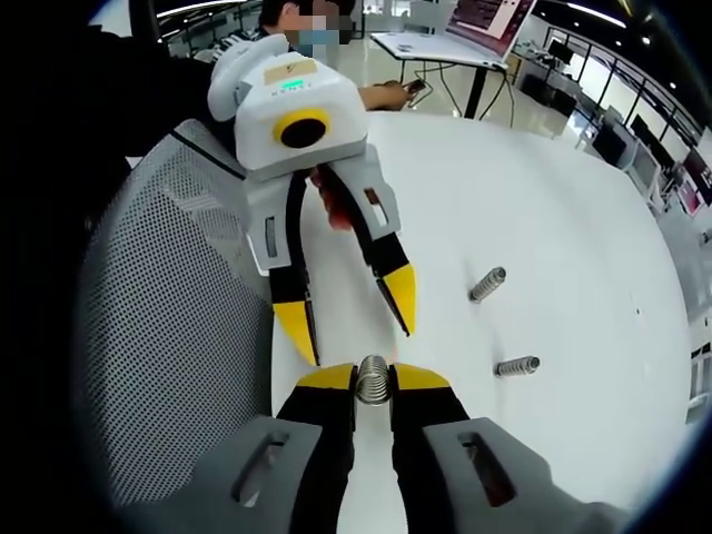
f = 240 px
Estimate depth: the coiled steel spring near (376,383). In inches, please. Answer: 4.2
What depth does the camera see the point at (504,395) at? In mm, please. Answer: 175
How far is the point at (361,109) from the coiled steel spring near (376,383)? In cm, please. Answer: 13.5
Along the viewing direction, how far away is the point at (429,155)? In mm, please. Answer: 342
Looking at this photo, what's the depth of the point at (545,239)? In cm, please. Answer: 26.4
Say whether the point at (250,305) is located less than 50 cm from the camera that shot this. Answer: yep
